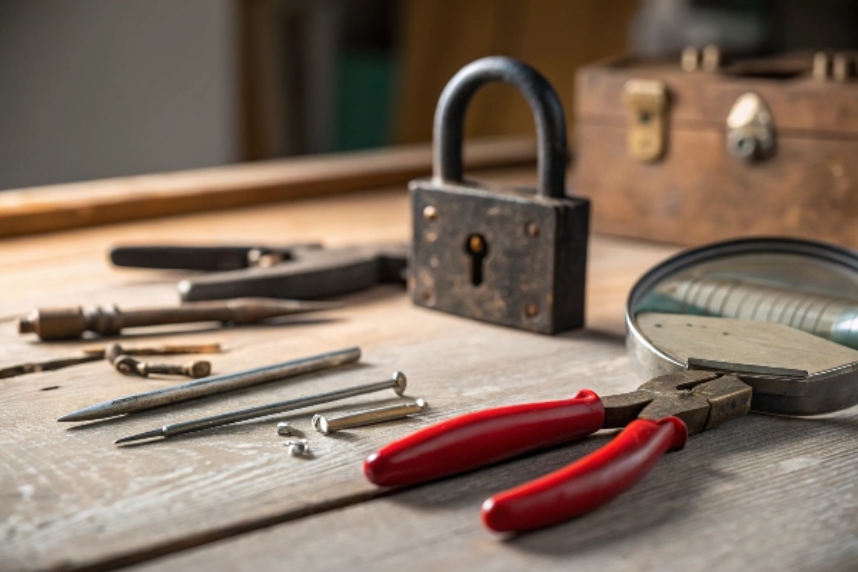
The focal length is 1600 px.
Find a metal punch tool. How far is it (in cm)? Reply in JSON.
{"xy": [269, 409], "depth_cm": 67.7}
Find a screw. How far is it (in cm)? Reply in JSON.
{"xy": [368, 416], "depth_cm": 67.2}
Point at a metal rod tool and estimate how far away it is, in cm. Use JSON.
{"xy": [156, 315], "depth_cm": 81.9}
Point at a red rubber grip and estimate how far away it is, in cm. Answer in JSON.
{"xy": [484, 438], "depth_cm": 61.1}
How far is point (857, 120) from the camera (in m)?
0.969
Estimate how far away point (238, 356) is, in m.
0.778
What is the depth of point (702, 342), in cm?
72.3
